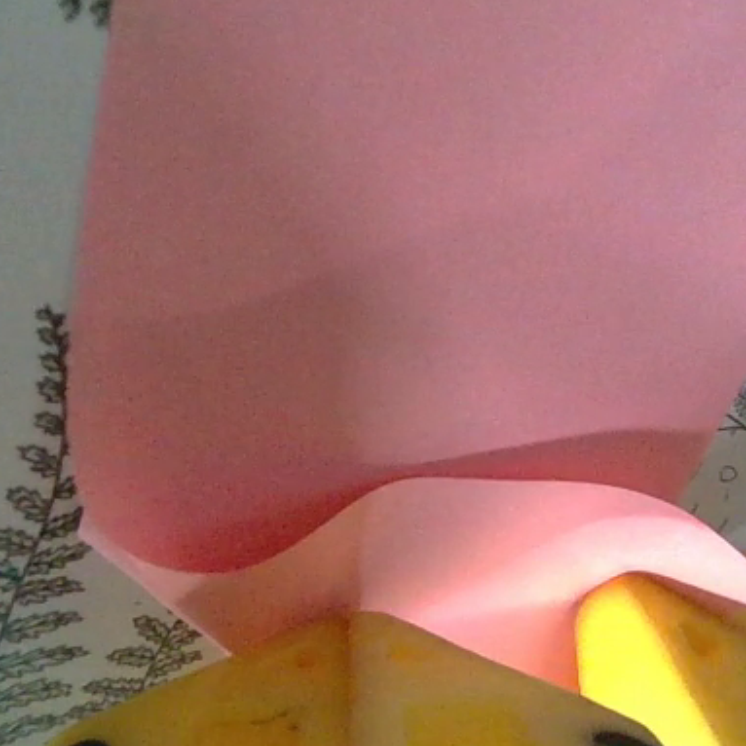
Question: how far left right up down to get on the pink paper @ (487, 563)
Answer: right by 1.8 centimetres and up by 0.6 centimetres

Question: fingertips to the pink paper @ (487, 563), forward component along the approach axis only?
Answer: 1.0 centimetres

